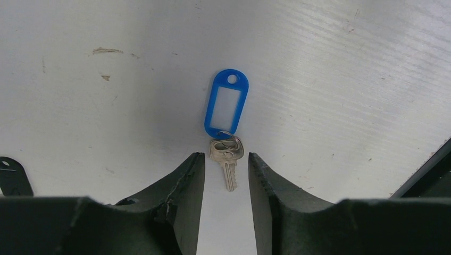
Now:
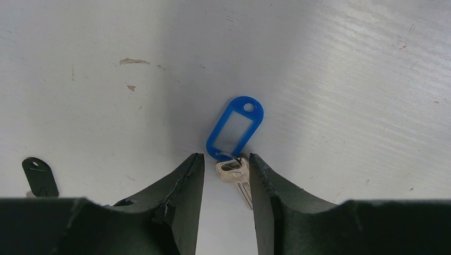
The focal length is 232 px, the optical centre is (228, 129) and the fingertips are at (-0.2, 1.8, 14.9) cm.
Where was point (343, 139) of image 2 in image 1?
[309, 117]
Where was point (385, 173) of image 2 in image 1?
[347, 147]
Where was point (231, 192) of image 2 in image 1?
[214, 174]
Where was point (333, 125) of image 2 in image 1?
[298, 104]
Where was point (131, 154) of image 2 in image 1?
[109, 145]
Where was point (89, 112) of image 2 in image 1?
[62, 105]
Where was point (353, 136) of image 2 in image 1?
[317, 113]
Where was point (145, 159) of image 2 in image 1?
[124, 150]
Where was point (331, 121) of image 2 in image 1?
[297, 101]
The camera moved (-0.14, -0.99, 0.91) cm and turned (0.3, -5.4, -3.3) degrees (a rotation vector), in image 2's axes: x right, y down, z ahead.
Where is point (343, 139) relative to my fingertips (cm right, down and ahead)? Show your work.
In image 1: (309, 117)
Lens distortion: small
With the camera's turn undone = (309, 117) rotated by (-0.3, 5.4, 3.3) degrees = (335, 123)
Shift in y = 123 - 139 = -16 px
Pixels from centre = 123 - 129 = -6 px
Depth = (focal length * move down - pixels from centre * move ahead) / shift = (232 * (-0.99) - (-6) * 0.91) / (-16) = (-229.68 - (-5.46)) / (-16) = -224.22 / (-16) = 14.0 cm
Right of the camera = (x - centre x) * depth / focal length = (343 - 228) * 14.0 / 232 = 6.9 cm
Down from the camera = (y - centre y) * depth / focal length = (139 - 129) * 14.0 / 232 = 0.6 cm
Offset = (right, down, depth) - fingertips = (6.9, 0.6, 14.0) - (-0.2, 1.8, 14.9) = (7.1, -1.2, -0.9) cm
Would closing now pinch that exact spot? no
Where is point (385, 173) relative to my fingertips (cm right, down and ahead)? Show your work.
In image 1: (347, 147)
Lens distortion: small, but the parallax is too slight for a reliable depth
Estimated depth ≈ 14.7 cm
Right of the camera ≈ 10.1 cm
Down from the camera ≈ 2.9 cm
Offset = (right, down, depth) - fingertips = (10.1, 2.9, 14.7) - (-0.2, 1.8, 14.9) = (10.3, 1.1, -0.2) cm
Would closing now pinch that exact spot? no
